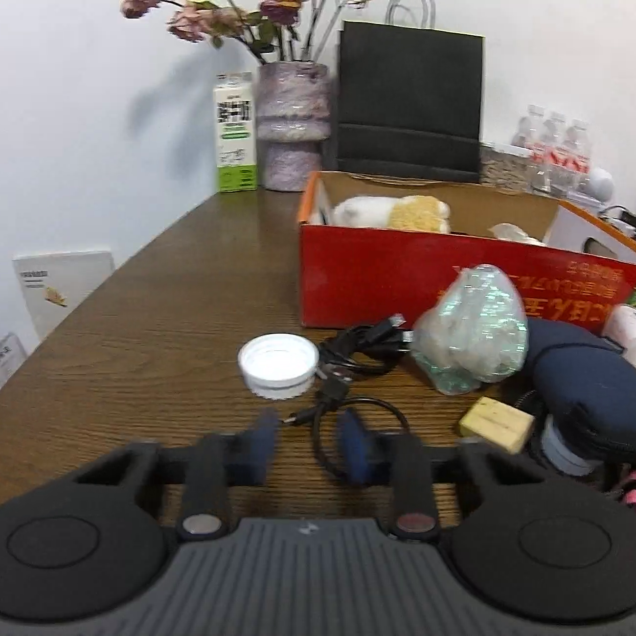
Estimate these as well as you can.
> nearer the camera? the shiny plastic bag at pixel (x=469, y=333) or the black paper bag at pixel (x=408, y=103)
shiny plastic bag
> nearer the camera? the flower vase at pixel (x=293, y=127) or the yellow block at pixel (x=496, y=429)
yellow block
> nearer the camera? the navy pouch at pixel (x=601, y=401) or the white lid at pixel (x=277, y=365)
navy pouch
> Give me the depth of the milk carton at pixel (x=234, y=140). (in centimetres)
59.5
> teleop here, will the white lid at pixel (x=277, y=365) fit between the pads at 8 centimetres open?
Yes.
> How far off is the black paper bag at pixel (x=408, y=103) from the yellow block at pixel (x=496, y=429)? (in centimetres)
57.8
